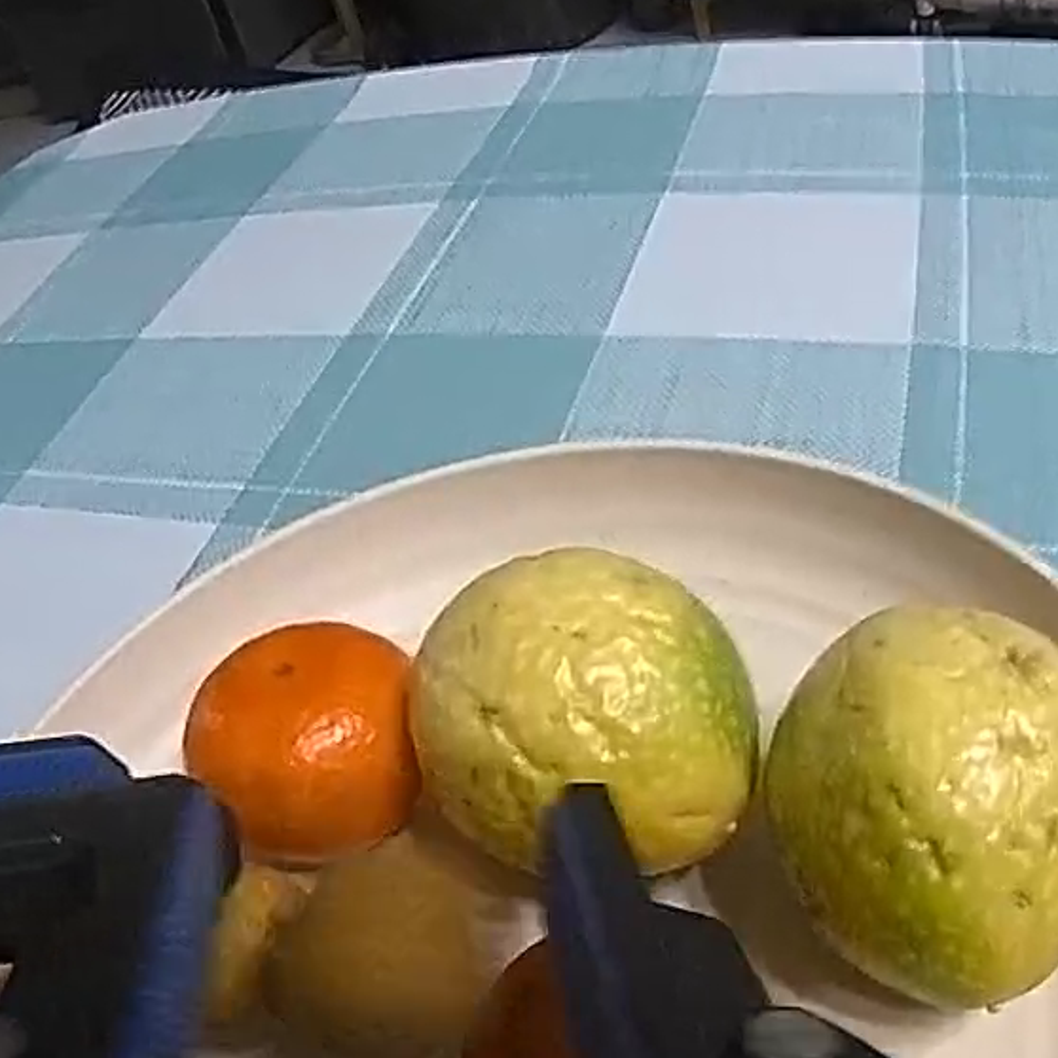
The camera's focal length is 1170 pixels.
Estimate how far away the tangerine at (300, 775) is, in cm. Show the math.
True span ≈ 4.0 cm
Edges: (291, 623), (307, 871)
Span in the image = √((307 - 291)² + (871 - 623)²) = 249 px
Depth = focal length × true span / span in the image = 1170 × 4.0 / 249 = 18.8 cm
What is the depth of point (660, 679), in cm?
15.0
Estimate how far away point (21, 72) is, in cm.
229.5
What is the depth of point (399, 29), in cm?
176.3
